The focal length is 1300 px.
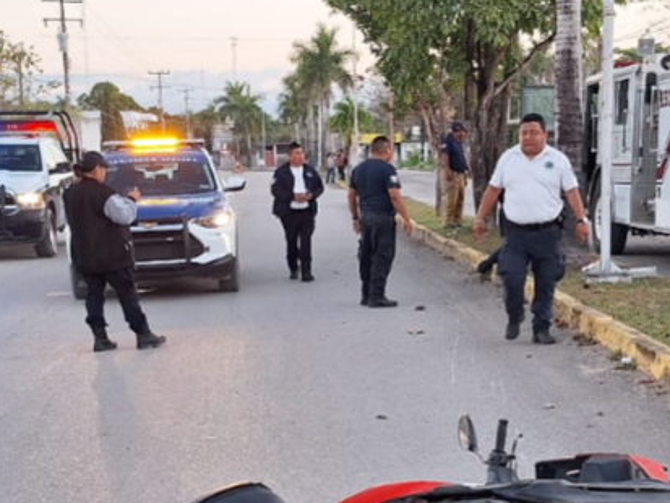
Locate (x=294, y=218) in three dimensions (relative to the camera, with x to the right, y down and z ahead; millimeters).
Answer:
(-480, -395, 16248)

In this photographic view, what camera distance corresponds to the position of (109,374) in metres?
9.65

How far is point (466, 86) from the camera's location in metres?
25.3

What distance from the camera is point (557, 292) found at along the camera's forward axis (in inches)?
499

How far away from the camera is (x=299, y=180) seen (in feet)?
53.4

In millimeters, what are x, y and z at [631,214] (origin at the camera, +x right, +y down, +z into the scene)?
(3859, -471, 16792)

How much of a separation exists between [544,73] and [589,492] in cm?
3929

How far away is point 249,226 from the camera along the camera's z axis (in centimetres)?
2911

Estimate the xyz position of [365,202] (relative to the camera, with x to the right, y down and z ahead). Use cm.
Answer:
(33, -49, 1325)

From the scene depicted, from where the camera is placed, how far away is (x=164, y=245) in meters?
14.4

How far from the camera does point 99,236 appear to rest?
413 inches

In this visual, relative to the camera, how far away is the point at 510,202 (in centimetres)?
1002

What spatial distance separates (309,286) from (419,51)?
8.88m

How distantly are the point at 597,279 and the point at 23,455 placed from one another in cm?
818

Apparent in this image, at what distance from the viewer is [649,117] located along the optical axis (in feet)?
53.8

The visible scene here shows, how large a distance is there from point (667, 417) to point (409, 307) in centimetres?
585

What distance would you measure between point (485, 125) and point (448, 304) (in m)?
11.9

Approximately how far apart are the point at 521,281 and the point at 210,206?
5433 millimetres
